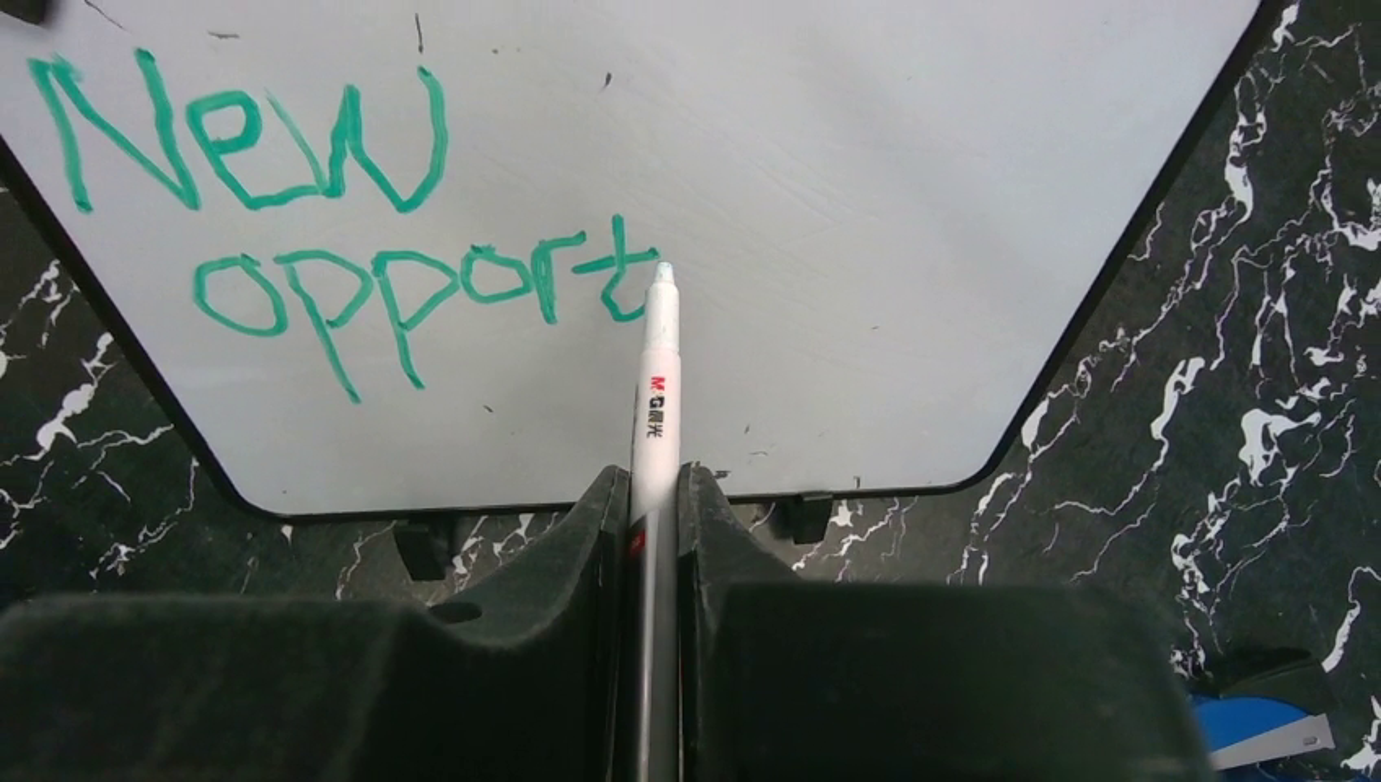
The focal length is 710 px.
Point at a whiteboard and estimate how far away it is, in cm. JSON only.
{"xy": [372, 188], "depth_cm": 17.4}
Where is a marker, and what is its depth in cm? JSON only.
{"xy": [648, 676], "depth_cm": 10.8}
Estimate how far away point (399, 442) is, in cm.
24.4
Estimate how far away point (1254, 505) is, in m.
0.359
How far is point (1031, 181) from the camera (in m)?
0.184
